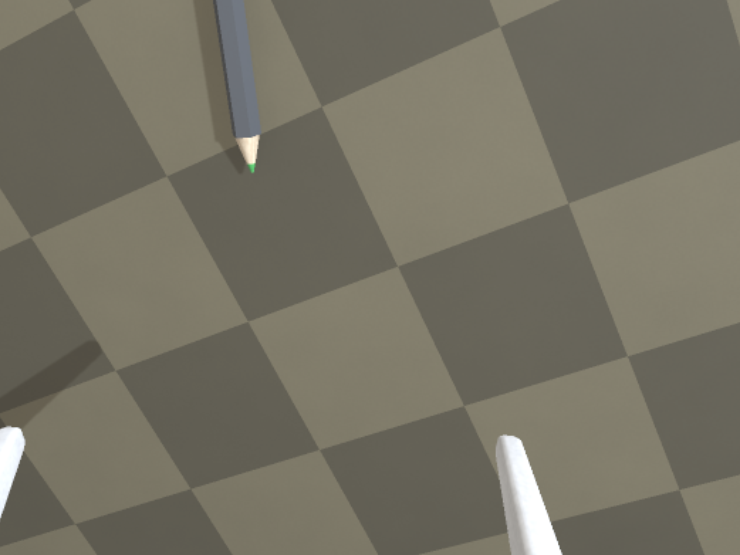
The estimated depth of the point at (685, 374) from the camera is 9 in.
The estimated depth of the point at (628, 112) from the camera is 8 in.
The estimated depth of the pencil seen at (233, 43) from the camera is 8 in.
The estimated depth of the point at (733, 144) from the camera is 8 in.
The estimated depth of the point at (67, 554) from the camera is 12 in.
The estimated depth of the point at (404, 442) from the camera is 10 in.
